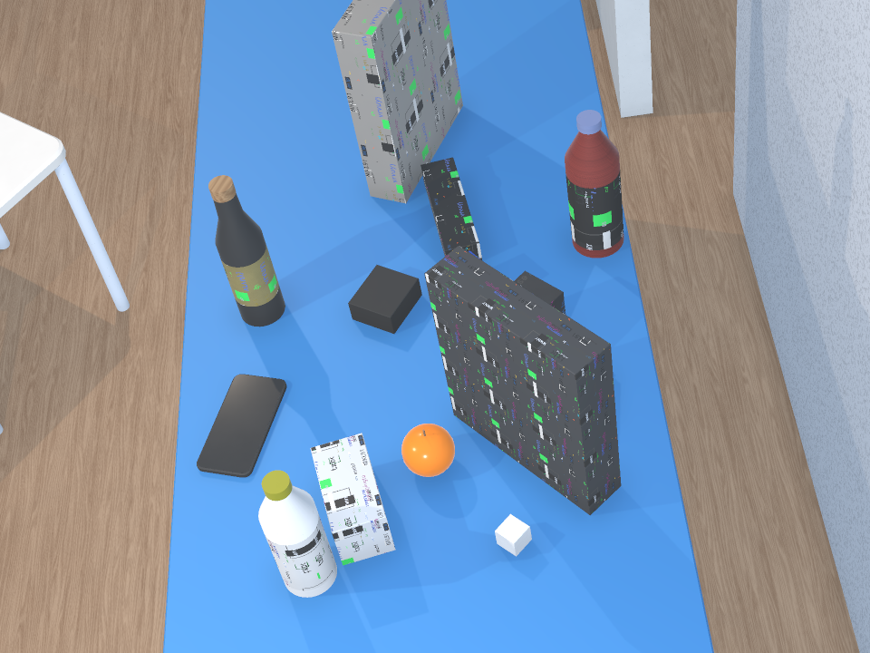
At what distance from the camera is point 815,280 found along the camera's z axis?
2408mm

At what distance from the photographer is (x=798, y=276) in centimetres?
254.5

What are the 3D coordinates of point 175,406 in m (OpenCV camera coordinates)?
(-0.521, 0.161, 2.998)

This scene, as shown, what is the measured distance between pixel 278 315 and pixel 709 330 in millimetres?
1234

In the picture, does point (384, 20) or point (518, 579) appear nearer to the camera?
point (518, 579)

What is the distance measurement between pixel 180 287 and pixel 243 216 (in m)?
1.411

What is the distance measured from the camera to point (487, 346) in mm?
1620

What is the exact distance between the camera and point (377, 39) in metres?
1.864

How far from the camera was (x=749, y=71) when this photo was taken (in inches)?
108.83

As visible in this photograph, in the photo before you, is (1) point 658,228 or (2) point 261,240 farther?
(1) point 658,228

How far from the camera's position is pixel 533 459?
1.718 metres

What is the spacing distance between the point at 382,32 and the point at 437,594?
0.703m

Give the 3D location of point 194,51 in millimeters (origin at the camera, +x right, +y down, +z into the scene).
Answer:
(-602, -688, 3740)

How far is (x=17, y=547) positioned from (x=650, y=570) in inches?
61.97

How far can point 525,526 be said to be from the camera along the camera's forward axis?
1.667 meters

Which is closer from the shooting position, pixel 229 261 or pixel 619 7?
pixel 229 261

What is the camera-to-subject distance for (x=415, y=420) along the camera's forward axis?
1.819m

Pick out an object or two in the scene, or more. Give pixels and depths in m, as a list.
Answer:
- cube (513, 535): 1.661 m
